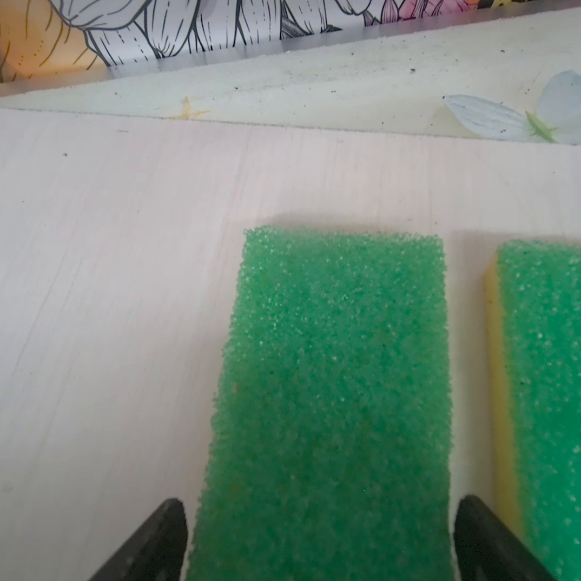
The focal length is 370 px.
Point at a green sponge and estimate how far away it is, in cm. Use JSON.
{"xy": [319, 564], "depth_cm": 8.9}
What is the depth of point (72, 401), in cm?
12.7
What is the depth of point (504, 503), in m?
0.102
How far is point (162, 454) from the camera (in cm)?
12.0
